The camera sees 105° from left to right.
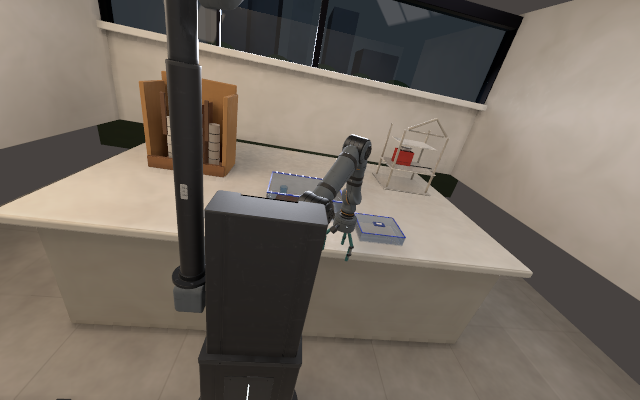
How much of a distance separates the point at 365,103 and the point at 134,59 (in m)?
2.262

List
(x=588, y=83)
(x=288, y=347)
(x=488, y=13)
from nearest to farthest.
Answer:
(x=288, y=347) → (x=588, y=83) → (x=488, y=13)

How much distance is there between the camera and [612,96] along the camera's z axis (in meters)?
1.615

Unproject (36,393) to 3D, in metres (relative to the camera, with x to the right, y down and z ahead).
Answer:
(-1.315, 0.898, 1.149)

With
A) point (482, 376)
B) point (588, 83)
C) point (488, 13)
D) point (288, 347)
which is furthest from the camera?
point (488, 13)

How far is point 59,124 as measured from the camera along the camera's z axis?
188.9 cm

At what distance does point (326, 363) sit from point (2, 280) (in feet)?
7.045

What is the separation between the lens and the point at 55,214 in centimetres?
110.4

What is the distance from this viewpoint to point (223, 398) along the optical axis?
2.281ft

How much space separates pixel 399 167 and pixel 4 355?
2.699 metres

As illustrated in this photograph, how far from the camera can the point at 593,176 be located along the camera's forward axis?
165.7 cm

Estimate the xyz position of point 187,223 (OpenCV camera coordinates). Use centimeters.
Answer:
(-27.5, 4.9, 51.3)

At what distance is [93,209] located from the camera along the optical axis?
118.4 cm

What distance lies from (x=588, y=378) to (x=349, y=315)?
1.833 m

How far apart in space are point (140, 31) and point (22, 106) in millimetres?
1072

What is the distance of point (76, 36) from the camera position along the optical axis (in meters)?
1.929

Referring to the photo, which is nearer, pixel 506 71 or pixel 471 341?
pixel 471 341

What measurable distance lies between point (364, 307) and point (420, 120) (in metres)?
2.150

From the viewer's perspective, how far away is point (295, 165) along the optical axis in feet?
7.558

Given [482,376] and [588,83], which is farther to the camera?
[588,83]

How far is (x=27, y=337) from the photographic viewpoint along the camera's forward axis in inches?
52.85

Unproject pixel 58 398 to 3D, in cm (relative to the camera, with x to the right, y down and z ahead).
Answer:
(-121.2, 92.0, 114.8)

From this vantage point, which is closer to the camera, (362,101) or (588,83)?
(588,83)
